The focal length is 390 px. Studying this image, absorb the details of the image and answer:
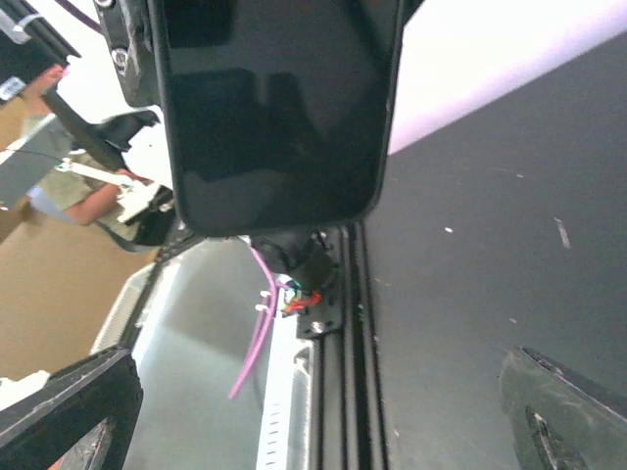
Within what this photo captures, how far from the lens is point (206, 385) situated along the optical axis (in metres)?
0.58

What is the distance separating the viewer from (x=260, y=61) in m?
0.12

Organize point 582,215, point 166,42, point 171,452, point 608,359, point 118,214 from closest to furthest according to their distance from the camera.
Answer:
point 166,42
point 608,359
point 582,215
point 171,452
point 118,214

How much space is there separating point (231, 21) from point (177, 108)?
3.2cm

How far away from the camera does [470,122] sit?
62.9cm

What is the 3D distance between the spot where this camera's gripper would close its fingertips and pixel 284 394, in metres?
0.42

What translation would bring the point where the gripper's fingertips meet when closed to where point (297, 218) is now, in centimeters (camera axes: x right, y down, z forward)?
(-0.8, -4.0, 5.7)

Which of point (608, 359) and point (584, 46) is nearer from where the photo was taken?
point (608, 359)

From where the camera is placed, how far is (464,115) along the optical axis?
65.5 cm

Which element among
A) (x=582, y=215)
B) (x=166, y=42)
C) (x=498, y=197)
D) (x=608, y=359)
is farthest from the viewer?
(x=498, y=197)

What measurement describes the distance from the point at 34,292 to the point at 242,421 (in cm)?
145.6

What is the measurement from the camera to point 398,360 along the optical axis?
0.42 meters

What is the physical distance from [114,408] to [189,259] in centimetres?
87.3

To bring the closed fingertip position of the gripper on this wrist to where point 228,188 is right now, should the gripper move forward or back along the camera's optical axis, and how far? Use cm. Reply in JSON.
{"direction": "forward", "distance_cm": 4.9}

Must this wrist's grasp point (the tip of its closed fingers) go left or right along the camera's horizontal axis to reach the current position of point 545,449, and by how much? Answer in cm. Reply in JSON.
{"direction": "right", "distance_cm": 4.7}

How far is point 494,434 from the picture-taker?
0.32 metres

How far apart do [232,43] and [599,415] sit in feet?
0.42

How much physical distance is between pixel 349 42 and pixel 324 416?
39.9 centimetres

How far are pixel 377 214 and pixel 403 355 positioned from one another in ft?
0.83

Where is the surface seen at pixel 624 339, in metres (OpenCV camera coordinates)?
(0.258, 0.084, 0.310)

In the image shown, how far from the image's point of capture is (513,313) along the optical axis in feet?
1.24

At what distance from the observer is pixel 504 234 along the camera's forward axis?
446 mm

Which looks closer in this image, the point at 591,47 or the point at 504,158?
the point at 504,158

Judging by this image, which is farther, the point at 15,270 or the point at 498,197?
the point at 15,270

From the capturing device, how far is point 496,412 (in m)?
0.33

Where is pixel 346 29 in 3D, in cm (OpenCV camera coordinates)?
(1.2, -6.7, 12.3)

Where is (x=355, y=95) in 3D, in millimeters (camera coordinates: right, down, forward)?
(16, -50, 136)
